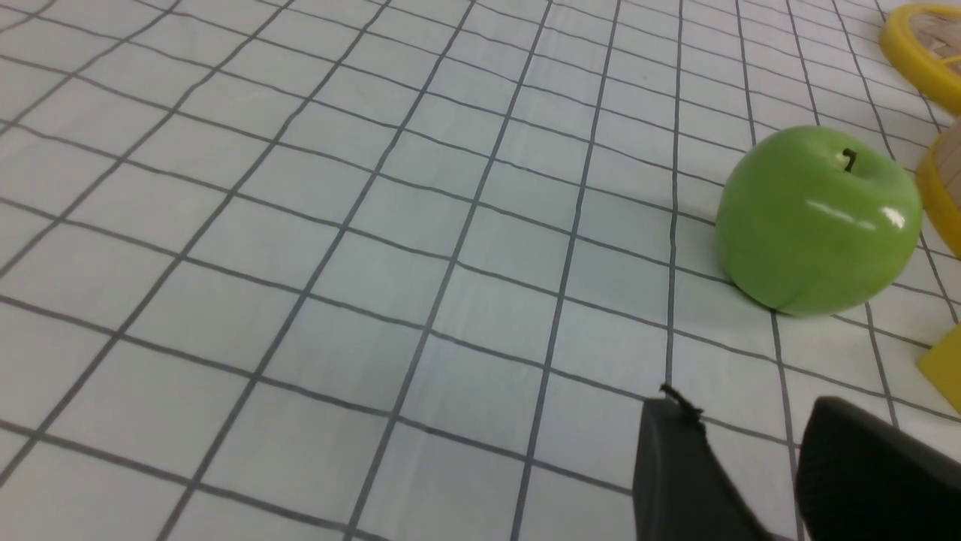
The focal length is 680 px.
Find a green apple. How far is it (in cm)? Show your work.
Pixel: (819, 213)
Opposite edges: (766, 306), (863, 144)
Span in the image = √((863 - 766)² + (306 - 144)²) = 189 px
Actual span ≈ 7.7 cm
Distance from the camera = focal length × actual span / span in the image = 680 × 7.7 / 189 = 27.7 cm
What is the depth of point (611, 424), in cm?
24.8
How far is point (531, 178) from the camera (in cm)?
33.7
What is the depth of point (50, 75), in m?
0.31
